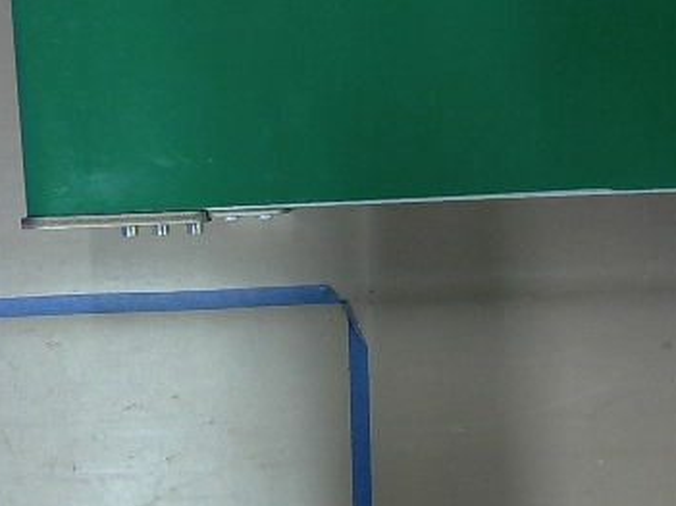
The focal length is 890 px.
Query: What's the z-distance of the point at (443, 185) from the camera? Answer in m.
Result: 0.388 metres
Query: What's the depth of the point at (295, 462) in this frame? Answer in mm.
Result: 462 millimetres
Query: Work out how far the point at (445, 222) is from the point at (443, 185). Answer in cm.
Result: 7.5 centimetres
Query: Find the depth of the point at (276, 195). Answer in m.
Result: 0.385 metres
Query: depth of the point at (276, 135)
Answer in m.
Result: 0.385 metres
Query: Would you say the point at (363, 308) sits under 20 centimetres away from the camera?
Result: no
